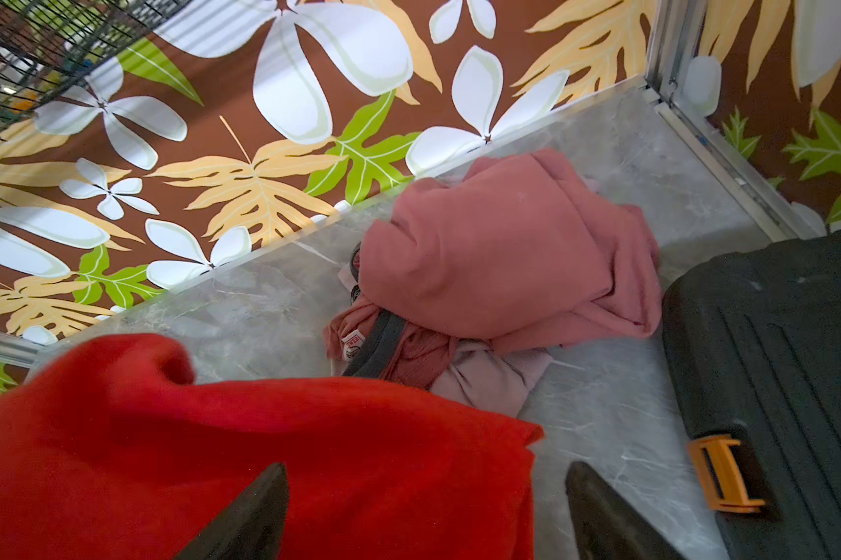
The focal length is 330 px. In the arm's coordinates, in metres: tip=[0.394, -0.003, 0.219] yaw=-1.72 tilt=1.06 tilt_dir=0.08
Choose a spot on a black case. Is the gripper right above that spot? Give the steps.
Black case: pixel (795, 382)
Where the gripper would land: (521, 498)
Offset right in the image: about 0.163 m
Offset up in the image: about 0.048 m
Image right, in the arm's axes = (cos(yaw), sin(yaw)) = (cos(-1.72), sin(-1.72)) = (-0.149, -0.989)
Image up, in the arm's axes = (-sin(yaw), cos(yaw)) = (0.989, -0.149)
Move = offset right * image right + offset up * image up = 0.163 * (-0.149, -0.989) + 0.048 * (0.989, -0.149) = (0.023, -0.168) m
Target = tip + move = (0.394, -0.003) + (0.023, -0.168) = (0.417, -0.171) m
Length of the move = sqrt(0.023^2 + (-0.168)^2) = 0.170 m
Lined up (within 0.02 m)? 0.170 >= 0.02, so no
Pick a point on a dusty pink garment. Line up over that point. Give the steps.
Dusty pink garment: pixel (505, 255)
Where the gripper would land: (521, 498)
Offset right in the image: about 0.022 m (measured in the arm's xy plane; from this camera angle, the point appears left of the landing spot)
Offset up in the image: about 0.162 m
Image right, in the arm's axes = (cos(yaw), sin(yaw)) = (cos(-1.72), sin(-1.72)) = (-0.149, -0.989)
Image up, in the arm's axes = (-sin(yaw), cos(yaw)) = (0.989, -0.149)
Move = offset right * image right + offset up * image up = 0.022 * (-0.149, -0.989) + 0.162 * (0.989, -0.149) = (0.157, -0.046) m
Target = tip + move = (0.394, -0.003) + (0.157, -0.046) = (0.551, -0.049) m
Length of the move = sqrt(0.157^2 + (-0.046)^2) = 0.164 m
Lined up before moving (within 0.02 m)? 0.164 >= 0.02, so no
